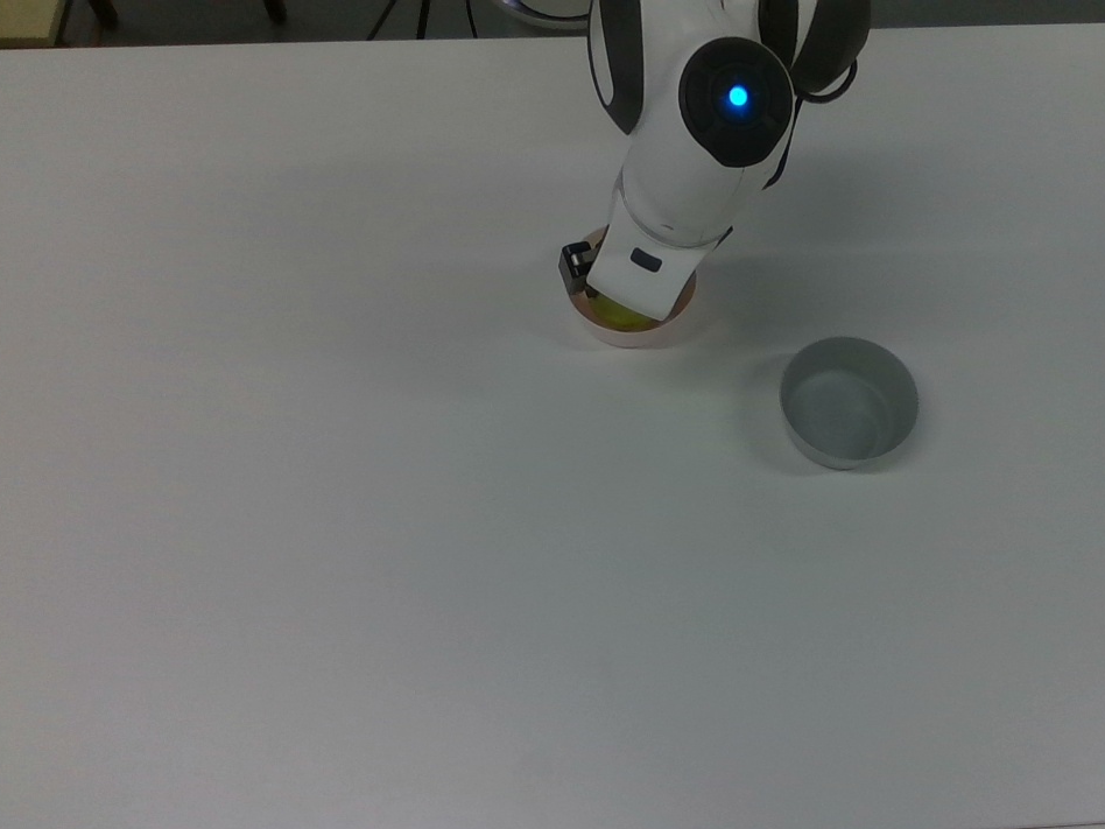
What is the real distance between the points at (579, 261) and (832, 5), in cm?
27.4
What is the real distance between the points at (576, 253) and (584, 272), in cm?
1.6
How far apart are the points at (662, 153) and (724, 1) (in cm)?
10.6
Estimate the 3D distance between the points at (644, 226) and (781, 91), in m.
0.143
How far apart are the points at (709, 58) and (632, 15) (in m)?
0.072
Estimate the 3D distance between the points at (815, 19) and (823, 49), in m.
0.020
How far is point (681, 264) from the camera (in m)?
0.718
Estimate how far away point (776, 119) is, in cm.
59.5
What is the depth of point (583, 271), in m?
0.815
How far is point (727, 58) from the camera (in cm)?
58.6
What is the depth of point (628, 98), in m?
0.637
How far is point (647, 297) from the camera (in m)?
0.719
